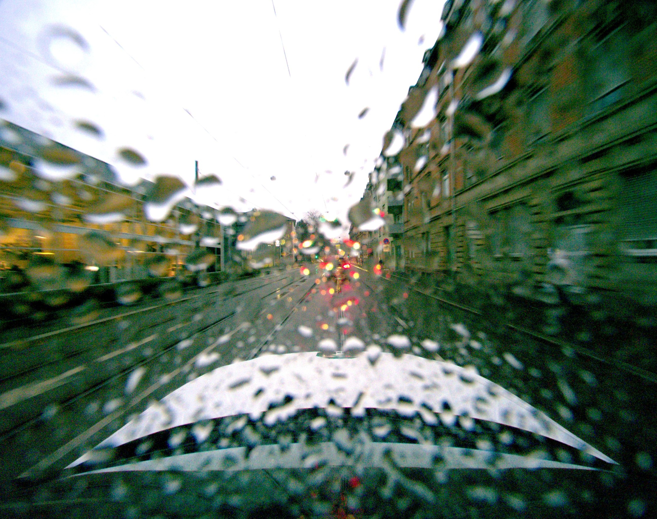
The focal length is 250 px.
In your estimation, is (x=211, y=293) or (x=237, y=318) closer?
(x=237, y=318)

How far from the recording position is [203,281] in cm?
1546

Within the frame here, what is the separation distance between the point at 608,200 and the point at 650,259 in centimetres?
164

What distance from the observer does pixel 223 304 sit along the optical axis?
28.6ft

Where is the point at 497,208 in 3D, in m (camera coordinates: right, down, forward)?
(6.92, -2.07, 10.36)

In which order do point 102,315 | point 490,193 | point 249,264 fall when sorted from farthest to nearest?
1. point 249,264
2. point 490,193
3. point 102,315

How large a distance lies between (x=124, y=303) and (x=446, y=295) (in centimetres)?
1214

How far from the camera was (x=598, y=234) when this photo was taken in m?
6.31

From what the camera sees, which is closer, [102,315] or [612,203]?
[612,203]

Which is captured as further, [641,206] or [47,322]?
[47,322]

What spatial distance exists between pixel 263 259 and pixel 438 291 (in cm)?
3869

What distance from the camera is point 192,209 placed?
22579 millimetres

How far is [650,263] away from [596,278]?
1.09 metres

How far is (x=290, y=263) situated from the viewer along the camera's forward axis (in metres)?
76.3

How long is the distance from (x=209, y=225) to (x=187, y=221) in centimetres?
233

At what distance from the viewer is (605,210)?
20.3 feet

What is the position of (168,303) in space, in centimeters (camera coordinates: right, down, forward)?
(-623, 171, 930)

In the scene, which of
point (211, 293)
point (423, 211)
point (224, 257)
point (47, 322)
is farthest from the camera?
point (224, 257)

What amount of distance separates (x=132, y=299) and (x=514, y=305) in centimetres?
1375

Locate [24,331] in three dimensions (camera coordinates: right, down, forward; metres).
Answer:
(-7.87, 1.84, 6.26)

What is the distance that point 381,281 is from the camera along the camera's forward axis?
24.0 m

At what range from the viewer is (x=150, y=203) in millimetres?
18670

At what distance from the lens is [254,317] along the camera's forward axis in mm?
6507
